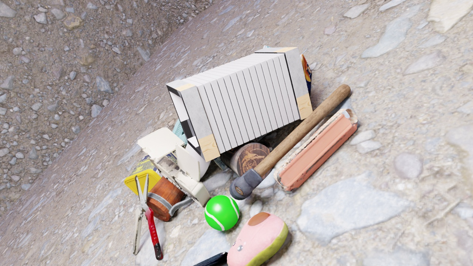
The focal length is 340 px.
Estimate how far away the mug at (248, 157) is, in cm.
72.2
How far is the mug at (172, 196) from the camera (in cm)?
81.3
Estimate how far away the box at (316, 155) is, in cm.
60.8
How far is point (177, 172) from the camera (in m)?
0.68
